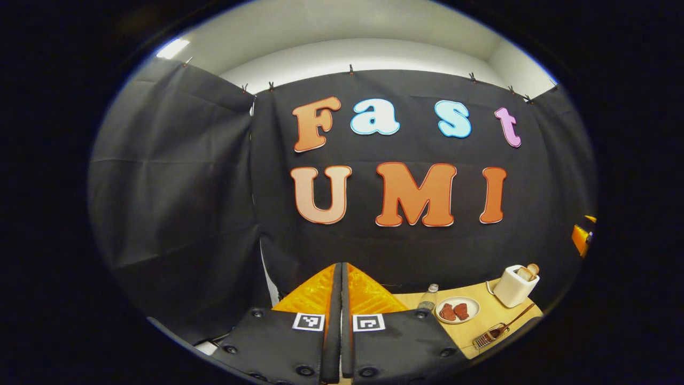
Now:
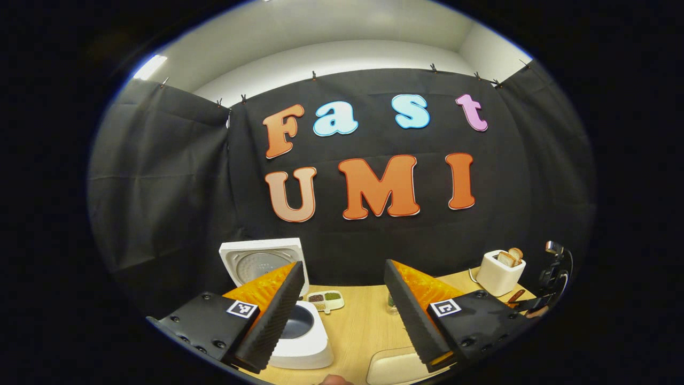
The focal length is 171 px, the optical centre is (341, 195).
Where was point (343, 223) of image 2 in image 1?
[372, 229]
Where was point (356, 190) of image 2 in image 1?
[393, 195]
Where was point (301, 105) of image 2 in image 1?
[337, 98]
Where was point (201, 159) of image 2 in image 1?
[220, 147]
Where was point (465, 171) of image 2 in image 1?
[498, 186]
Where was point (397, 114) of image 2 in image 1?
[440, 121]
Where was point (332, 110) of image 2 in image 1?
[372, 107]
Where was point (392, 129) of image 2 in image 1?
[434, 135]
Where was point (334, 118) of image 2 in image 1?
[374, 117]
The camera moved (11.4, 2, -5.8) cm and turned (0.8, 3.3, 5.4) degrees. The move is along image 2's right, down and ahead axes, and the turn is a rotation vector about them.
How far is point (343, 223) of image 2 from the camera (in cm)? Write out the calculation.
Match in image 1: (372, 229)
Lens distortion: too large to triangulate
Depth by eye ~ 81.3 cm
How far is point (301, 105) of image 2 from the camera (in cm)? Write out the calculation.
Match in image 1: (337, 98)
Lens distortion: too large to triangulate
Depth by eye ~ 86.2 cm
